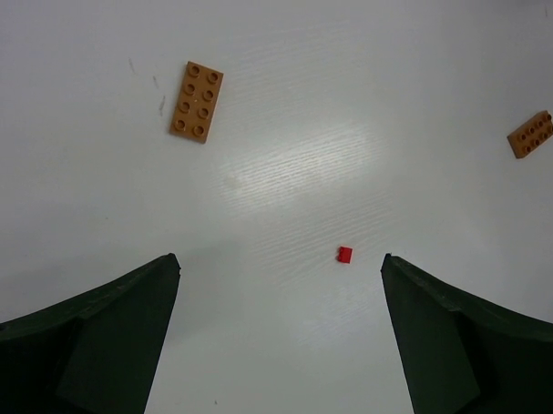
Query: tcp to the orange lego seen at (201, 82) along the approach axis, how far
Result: About 0.207 m
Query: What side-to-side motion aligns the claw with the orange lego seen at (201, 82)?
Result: Left by 0.072 m
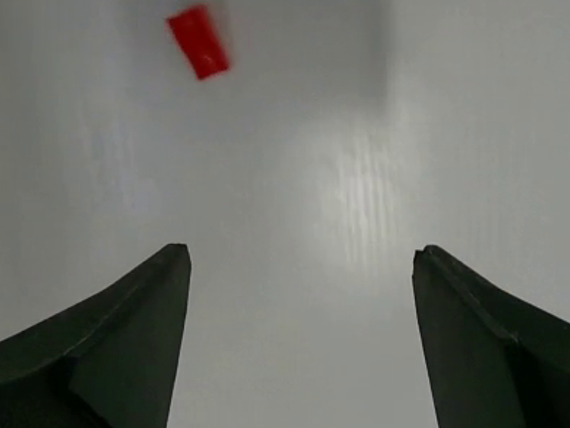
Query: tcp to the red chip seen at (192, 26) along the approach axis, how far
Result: About 0.138 m
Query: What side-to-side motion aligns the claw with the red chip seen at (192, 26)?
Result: Left by 0.049 m
